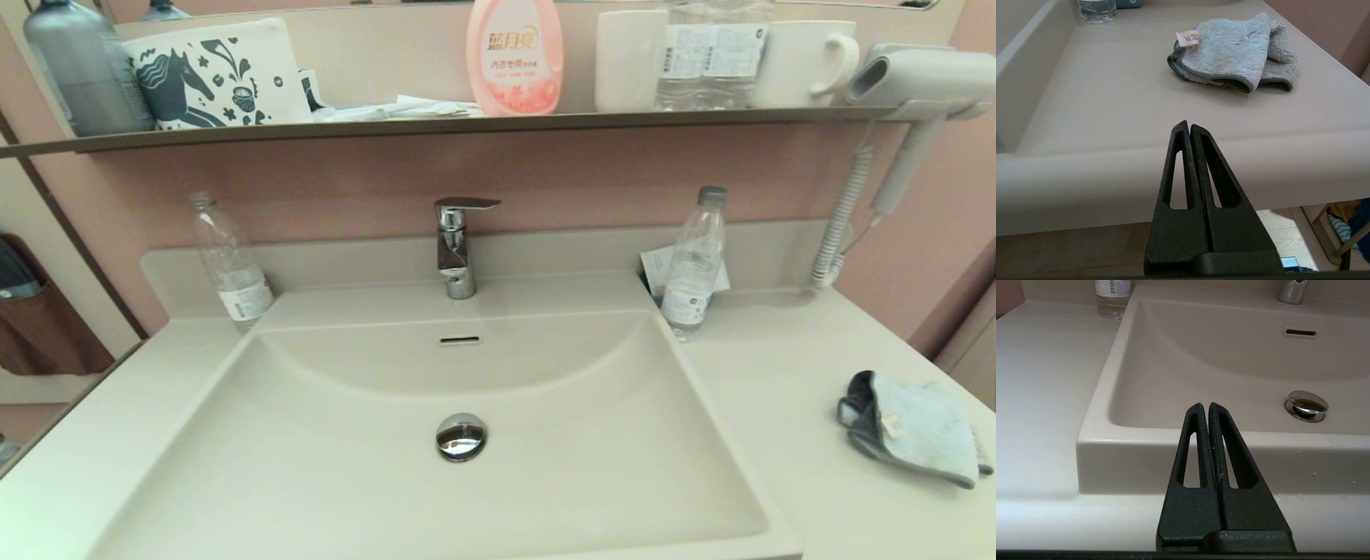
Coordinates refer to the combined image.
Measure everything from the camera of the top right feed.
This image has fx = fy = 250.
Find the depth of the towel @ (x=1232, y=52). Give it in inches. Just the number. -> 10.5
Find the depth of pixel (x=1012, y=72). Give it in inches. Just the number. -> 8.8
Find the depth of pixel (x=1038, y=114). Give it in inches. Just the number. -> 9.9
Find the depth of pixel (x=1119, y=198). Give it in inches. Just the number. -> 8.0
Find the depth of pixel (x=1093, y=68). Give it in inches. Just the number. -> 12.6
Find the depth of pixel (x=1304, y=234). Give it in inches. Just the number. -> 40.4
